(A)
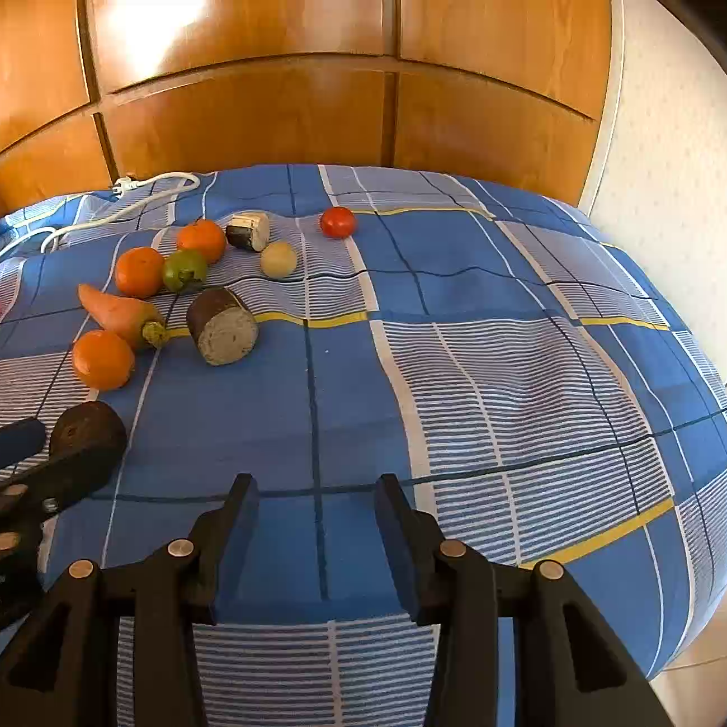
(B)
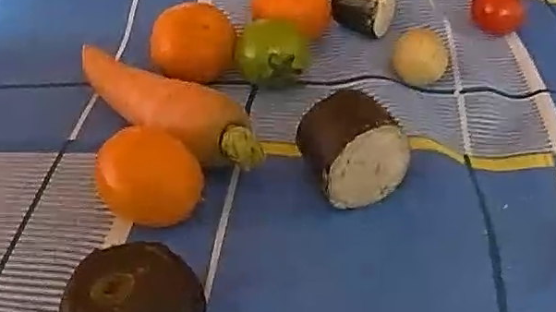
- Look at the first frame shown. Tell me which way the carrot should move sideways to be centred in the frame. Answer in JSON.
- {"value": "right"}
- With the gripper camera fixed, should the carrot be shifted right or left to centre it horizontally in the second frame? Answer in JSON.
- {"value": "right"}
